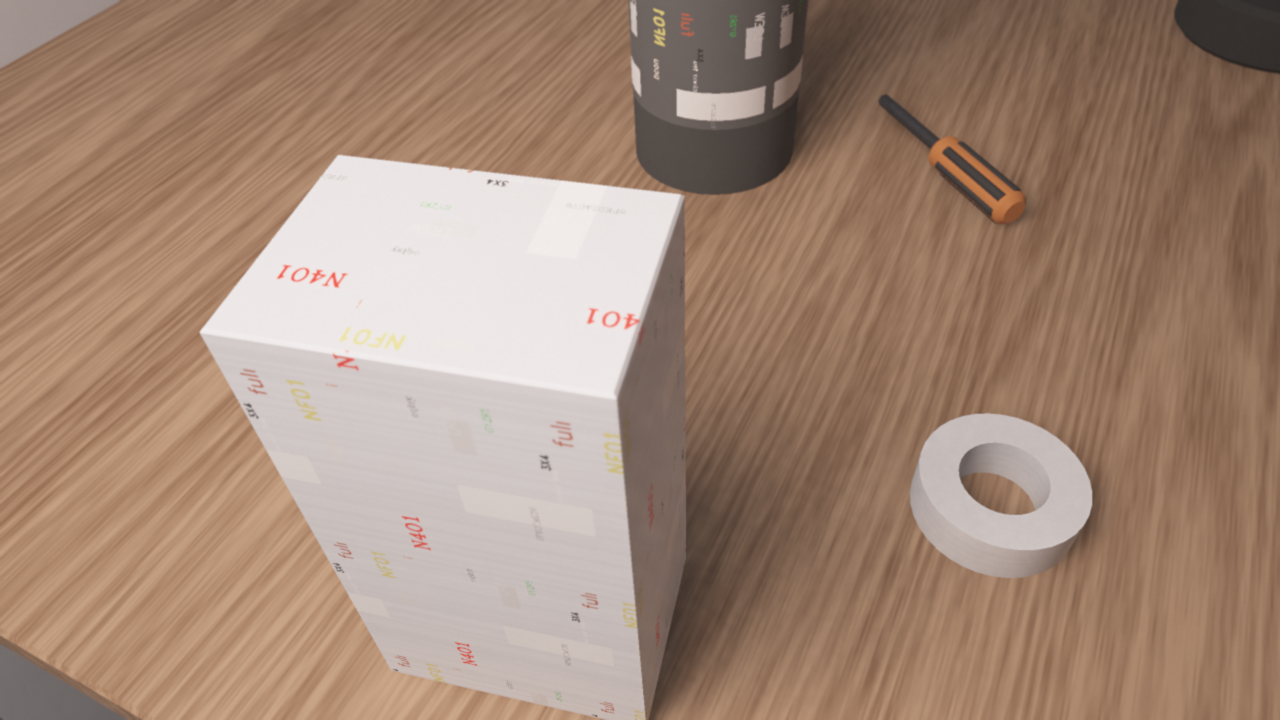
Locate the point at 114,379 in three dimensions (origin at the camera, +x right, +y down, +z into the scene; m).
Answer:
(-0.235, 0.009, 0.407)

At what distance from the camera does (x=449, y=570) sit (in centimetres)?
24.2

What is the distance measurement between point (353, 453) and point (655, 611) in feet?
0.356

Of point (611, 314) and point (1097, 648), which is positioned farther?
point (1097, 648)

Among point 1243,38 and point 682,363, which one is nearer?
point 682,363

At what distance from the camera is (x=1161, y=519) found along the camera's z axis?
0.338 metres

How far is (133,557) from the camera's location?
34.4cm

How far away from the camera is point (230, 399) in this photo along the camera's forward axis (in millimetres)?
396

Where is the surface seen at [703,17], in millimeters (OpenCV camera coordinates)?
(29, -154, 409)

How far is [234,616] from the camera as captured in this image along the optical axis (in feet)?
1.069

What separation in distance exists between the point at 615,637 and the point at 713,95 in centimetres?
28.1

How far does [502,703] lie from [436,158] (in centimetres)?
31.9

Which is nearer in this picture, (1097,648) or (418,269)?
(418,269)

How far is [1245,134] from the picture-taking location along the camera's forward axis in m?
0.499

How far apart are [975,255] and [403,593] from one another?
315 mm

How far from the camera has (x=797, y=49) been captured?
443mm

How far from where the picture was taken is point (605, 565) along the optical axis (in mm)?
220
